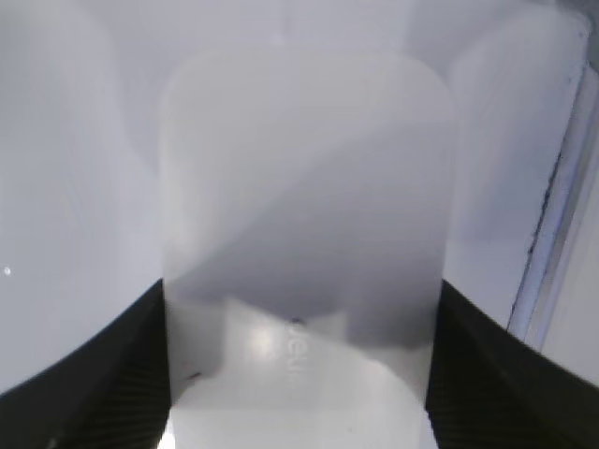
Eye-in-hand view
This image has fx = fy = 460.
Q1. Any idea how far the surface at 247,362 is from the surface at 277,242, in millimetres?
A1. 29 millimetres

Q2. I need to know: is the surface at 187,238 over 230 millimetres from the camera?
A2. no

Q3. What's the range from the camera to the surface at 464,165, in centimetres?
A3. 21.7 centimetres

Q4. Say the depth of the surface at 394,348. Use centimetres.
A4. 10.4 centimetres

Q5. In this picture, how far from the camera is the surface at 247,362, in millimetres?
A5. 104 millimetres

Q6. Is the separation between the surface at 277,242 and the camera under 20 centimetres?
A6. yes

